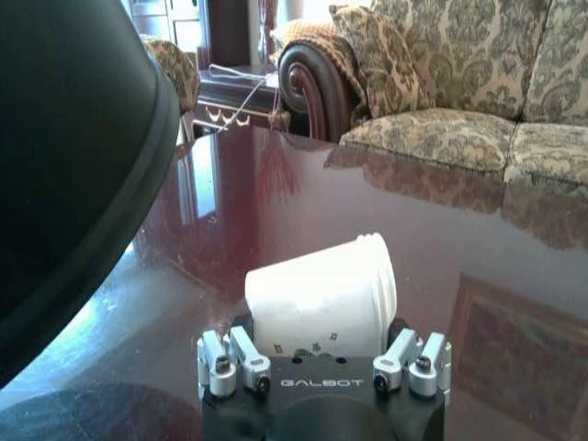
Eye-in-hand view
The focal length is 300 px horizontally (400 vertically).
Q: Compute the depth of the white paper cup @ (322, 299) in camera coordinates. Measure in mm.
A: Close to 177 mm.
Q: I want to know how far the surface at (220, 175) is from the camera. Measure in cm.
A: 57.2 cm from the camera.
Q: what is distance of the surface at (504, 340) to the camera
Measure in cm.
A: Approximately 27.1 cm.
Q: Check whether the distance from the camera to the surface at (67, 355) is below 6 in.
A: Nope.
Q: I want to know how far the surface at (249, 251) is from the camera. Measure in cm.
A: Looks like 38.1 cm.
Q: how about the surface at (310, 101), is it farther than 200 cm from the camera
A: Nope.
